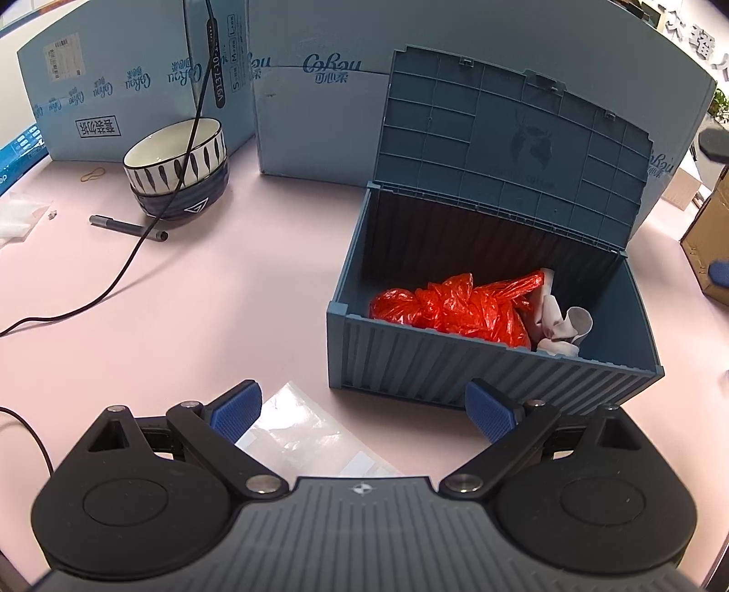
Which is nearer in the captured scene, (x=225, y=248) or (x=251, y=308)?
(x=251, y=308)

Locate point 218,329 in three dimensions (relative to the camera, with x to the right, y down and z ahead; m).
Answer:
(-0.116, 0.020, 0.255)

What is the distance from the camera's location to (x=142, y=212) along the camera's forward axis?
331mm

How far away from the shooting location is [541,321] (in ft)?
0.758

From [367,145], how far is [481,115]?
0.514 ft

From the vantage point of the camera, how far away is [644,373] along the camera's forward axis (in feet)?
0.502

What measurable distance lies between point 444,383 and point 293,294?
14.5cm

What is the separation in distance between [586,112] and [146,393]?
15.06 inches

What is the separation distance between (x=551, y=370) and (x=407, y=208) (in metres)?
0.143

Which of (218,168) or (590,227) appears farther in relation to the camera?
(218,168)

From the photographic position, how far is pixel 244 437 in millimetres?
207

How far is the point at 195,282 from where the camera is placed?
10.98 inches

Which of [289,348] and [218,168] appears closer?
[289,348]

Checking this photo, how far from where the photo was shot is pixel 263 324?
0.260 m

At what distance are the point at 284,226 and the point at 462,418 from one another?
24.0 centimetres

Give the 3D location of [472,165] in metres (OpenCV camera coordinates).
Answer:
(0.074, -0.092, 0.207)

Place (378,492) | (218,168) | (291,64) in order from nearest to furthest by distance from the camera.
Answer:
(378,492) → (291,64) → (218,168)

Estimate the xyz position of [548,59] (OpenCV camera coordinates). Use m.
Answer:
(0.161, -0.212, 0.204)

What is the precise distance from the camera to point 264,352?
24.7 cm

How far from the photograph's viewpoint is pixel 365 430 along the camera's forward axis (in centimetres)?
21.9

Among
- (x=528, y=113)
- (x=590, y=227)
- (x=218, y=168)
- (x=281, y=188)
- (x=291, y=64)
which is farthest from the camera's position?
(x=281, y=188)

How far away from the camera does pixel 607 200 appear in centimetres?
19.5

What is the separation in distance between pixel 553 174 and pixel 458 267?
0.105 metres
